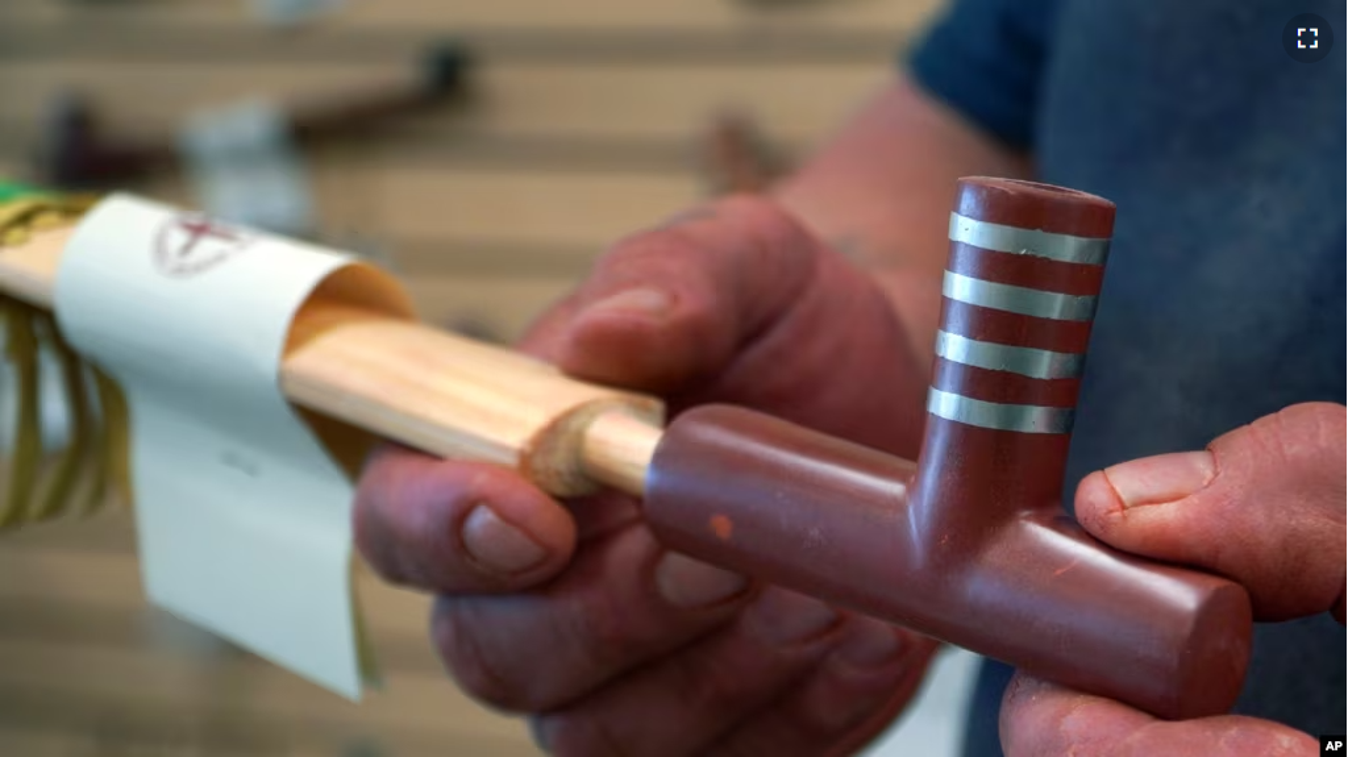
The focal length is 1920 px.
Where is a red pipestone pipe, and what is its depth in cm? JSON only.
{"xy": [968, 485], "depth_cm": 34.6}
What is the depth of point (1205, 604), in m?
0.327
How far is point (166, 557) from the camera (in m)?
0.496
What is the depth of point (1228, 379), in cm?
43.4
